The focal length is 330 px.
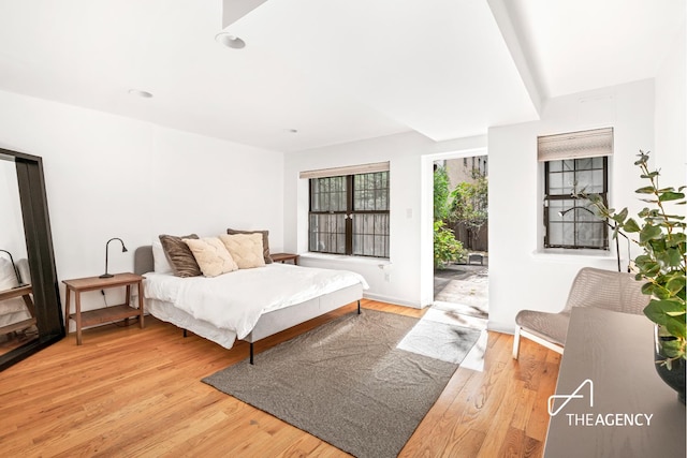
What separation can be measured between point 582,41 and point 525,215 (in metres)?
1.52

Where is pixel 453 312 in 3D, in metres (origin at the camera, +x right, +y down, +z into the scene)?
(1.33, 1.01, 3.95)

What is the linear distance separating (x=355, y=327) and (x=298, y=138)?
8.70 ft

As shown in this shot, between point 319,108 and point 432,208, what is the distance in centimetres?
193

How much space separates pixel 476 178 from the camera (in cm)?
817

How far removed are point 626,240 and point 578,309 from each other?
5.82ft

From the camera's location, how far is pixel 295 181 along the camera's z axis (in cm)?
530

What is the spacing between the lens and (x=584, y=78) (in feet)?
8.54

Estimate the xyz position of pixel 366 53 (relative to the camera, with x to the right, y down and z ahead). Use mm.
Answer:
(128, -978, 1815)

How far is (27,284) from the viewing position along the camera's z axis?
112 inches

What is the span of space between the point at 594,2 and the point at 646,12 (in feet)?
1.22

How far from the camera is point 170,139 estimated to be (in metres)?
4.01

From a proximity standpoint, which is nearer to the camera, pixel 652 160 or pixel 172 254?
pixel 652 160

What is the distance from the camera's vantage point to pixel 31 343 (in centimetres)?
281

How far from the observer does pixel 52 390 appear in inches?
86.7

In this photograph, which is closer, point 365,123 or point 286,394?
point 286,394

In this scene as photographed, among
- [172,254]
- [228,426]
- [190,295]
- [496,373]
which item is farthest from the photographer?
[172,254]

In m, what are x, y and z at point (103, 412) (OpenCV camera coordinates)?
(-1.44, 1.10, 1.96)

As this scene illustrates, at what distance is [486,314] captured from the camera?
385 cm

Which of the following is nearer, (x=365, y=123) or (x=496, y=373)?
(x=496, y=373)

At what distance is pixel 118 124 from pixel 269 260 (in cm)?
230

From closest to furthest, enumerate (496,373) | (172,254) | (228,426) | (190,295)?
(228,426), (496,373), (190,295), (172,254)

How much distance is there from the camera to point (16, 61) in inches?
93.1
